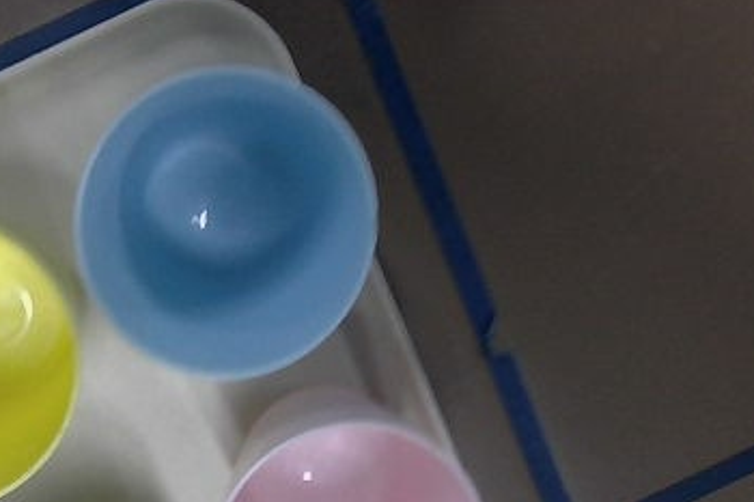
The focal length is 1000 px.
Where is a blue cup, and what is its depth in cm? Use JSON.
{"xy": [225, 214], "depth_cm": 33.3}
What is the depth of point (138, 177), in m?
0.313
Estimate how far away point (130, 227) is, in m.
0.303
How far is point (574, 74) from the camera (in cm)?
34.1
